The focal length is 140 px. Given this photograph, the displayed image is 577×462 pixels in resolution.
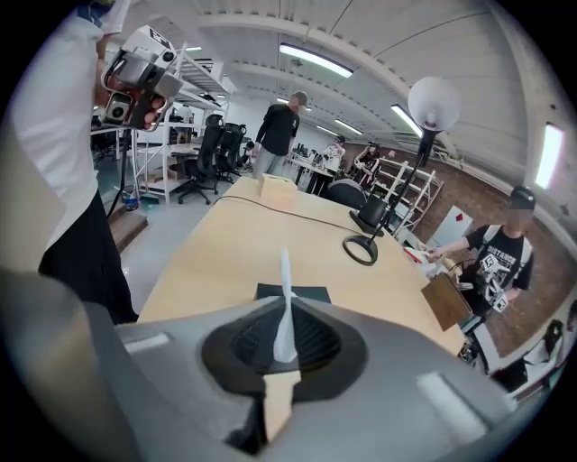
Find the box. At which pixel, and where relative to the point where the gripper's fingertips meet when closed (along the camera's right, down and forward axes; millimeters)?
[308,293], offset (36, 43, 86)

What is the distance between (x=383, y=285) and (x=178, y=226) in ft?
5.795

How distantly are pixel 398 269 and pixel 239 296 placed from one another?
605 millimetres

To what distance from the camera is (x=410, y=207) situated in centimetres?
286.5

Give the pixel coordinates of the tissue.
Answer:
(286, 336)

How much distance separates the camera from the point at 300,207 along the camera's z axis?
639mm

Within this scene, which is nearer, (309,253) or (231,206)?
(309,253)

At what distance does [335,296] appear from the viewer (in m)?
0.289

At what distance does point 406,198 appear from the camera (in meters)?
3.071

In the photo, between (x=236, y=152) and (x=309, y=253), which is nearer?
(x=309, y=253)

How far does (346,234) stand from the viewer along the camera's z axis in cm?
56.3

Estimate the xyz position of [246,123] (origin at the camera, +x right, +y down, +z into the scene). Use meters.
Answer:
(-1.670, -4.171, 4.409)

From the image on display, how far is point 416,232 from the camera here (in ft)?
9.406

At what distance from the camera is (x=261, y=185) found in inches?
23.76

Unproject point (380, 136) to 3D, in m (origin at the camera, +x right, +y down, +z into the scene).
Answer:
(3.329, -3.375, 3.818)

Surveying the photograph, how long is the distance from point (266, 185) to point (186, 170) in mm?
1710

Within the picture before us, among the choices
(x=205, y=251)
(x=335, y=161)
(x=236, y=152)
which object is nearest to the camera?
(x=205, y=251)

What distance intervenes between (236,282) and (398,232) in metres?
4.308

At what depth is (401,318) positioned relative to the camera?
0.884ft
